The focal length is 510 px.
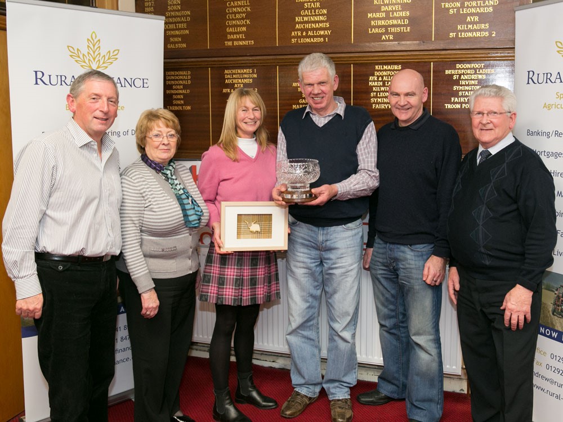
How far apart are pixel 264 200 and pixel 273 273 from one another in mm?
423

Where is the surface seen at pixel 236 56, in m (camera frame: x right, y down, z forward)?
(-0.30, -1.03, 3.45)

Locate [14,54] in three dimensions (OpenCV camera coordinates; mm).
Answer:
(-1358, -796, 2623)

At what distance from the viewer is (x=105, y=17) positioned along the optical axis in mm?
2920

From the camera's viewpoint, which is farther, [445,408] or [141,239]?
[445,408]

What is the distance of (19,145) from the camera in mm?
2637

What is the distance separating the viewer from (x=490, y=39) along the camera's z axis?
118 inches

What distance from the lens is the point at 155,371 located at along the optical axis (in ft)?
8.36

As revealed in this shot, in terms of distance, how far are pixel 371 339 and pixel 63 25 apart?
8.56 feet

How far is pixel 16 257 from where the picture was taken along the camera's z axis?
6.63ft

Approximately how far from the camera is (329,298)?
2.90 m

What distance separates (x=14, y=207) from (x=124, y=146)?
42.3 inches

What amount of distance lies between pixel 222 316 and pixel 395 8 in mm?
2086

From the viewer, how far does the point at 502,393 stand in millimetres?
2381

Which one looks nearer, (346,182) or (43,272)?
(43,272)

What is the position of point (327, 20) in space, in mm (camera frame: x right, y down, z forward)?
(289, -1201, 3244)

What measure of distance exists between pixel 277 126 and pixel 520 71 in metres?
1.48

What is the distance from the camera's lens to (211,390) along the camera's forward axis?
3314 millimetres

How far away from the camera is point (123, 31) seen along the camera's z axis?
298cm

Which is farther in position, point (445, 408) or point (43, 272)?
point (445, 408)

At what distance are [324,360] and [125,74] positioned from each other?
7.36 ft
